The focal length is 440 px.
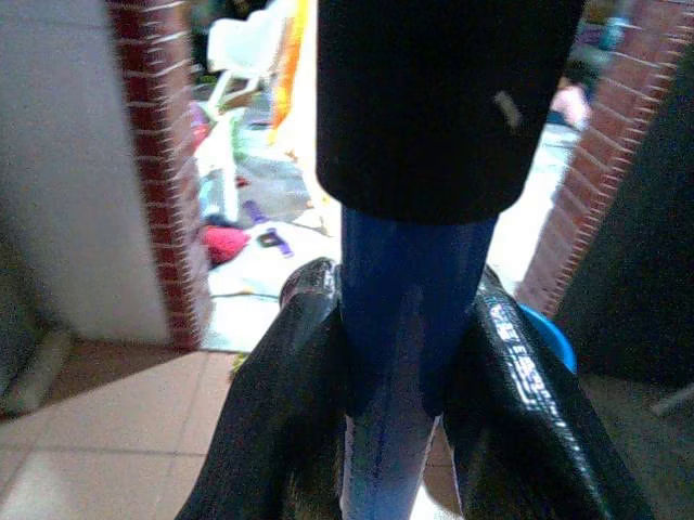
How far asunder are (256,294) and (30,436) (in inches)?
23.83

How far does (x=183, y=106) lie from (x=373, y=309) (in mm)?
918

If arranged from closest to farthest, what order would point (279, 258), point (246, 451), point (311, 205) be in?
point (246, 451), point (279, 258), point (311, 205)

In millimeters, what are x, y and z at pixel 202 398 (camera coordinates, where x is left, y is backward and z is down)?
(324, -993, 319)

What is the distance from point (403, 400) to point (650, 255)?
1064 mm

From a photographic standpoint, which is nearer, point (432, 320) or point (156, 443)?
point (432, 320)

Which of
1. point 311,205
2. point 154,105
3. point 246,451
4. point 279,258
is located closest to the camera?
point 246,451

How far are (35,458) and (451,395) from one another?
1.07 metres

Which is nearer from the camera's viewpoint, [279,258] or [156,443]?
[156,443]

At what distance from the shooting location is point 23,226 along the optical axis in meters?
0.91

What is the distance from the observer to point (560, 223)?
1032 mm

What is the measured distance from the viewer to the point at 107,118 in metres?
0.77

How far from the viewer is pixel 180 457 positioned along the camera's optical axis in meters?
0.89

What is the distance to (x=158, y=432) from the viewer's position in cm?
92.0

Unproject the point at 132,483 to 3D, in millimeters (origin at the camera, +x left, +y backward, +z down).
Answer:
(408, -842, 434)

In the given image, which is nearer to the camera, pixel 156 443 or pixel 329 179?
pixel 329 179

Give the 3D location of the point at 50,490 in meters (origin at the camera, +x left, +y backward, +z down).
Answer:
(0.551, -0.825, 0.435)

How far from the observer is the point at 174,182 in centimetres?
84.3

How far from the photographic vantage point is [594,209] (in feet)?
2.95

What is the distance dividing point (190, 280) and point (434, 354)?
990mm

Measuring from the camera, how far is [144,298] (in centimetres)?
100.8

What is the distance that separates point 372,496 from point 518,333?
0.192 ft

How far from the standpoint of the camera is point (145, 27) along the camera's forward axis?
679mm
